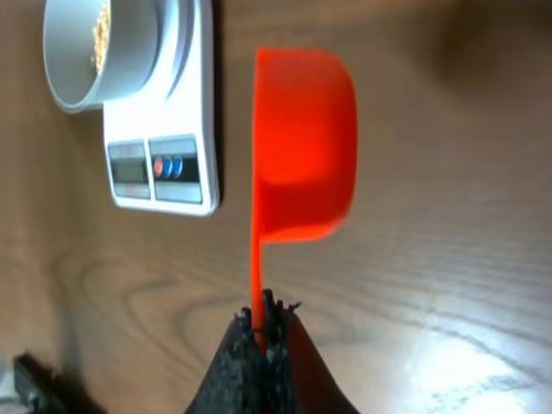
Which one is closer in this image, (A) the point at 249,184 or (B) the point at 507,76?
(B) the point at 507,76

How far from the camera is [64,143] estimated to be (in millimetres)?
525

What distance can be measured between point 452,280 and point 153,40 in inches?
10.11

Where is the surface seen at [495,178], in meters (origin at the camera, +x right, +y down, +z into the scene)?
(0.105, -0.014, 0.203)

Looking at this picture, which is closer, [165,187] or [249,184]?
[249,184]

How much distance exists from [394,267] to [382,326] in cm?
3.6

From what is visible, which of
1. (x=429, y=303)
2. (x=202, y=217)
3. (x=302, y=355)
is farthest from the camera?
(x=202, y=217)

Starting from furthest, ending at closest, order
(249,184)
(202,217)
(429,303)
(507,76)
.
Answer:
(202,217)
(249,184)
(429,303)
(507,76)

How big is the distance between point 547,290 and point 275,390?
17.5 cm

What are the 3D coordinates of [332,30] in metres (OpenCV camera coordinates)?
(0.035, -0.109, 0.255)

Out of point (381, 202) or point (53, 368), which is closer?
point (381, 202)

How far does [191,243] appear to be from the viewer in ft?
1.18

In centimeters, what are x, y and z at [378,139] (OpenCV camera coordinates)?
(5.8, -3.8, 24.0)

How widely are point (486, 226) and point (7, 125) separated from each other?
29.40 inches

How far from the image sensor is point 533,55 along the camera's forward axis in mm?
190

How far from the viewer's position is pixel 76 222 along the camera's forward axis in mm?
516

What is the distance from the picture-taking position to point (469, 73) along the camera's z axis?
0.680 ft

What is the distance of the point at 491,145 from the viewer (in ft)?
0.67

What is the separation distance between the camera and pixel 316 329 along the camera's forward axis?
10.91 inches

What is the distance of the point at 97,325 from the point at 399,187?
0.41 meters

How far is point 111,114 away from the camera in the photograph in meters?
0.39

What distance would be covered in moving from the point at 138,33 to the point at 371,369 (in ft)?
0.89

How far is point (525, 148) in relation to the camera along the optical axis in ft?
0.64
